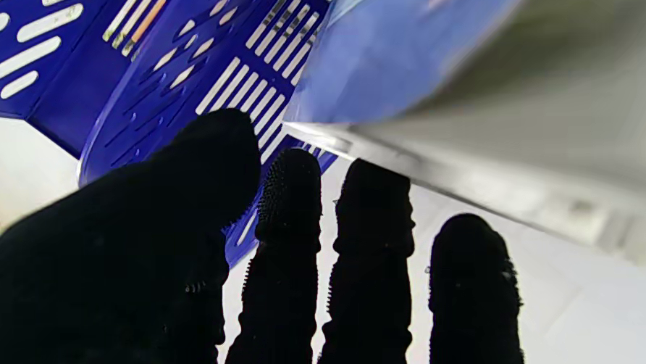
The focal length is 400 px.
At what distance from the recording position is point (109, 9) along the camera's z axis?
25.0 cm

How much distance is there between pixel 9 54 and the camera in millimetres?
198

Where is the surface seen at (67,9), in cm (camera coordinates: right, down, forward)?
(-14.9, -10.1, 21.9)

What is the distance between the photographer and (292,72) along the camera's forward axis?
27.0 cm

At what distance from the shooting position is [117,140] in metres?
0.188

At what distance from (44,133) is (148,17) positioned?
0.105 metres

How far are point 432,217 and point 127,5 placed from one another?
291 mm

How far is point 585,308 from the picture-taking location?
33.3cm

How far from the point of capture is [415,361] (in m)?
0.339

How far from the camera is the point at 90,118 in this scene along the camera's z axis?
25.2cm

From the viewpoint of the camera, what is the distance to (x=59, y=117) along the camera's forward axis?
24.8 centimetres

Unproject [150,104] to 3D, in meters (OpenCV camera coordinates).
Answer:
(-0.089, -0.040, 0.196)

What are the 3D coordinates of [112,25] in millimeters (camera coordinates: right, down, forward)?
(-139, -103, 251)

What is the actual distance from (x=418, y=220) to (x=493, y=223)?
0.060 m

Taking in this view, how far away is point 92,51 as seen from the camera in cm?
25.0

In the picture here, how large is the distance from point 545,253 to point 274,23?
11.05 inches
